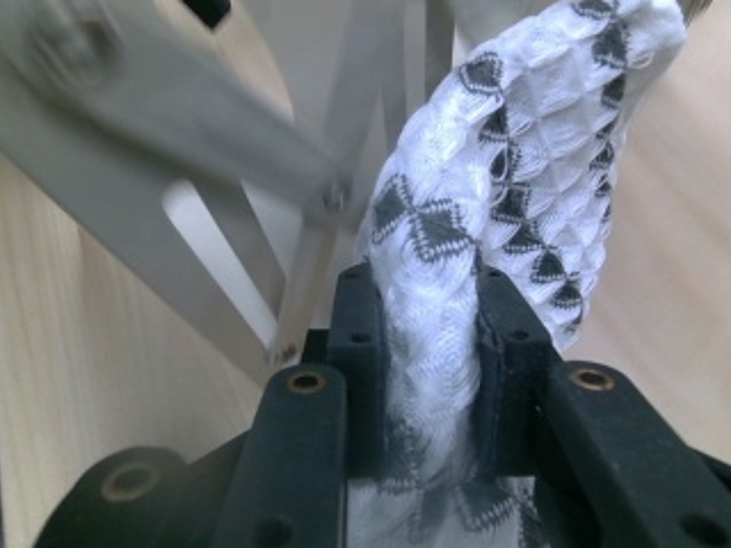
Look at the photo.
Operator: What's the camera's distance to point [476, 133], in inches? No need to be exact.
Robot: Looks like 4 in.
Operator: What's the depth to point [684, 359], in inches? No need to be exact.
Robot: Estimated at 7 in.
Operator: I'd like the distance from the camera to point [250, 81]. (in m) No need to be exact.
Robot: Estimated at 0.27 m.
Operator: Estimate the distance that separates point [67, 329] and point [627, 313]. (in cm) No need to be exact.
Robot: I'd say 22 cm.
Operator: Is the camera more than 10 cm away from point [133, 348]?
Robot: Yes
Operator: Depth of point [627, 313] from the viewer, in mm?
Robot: Around 187 mm.
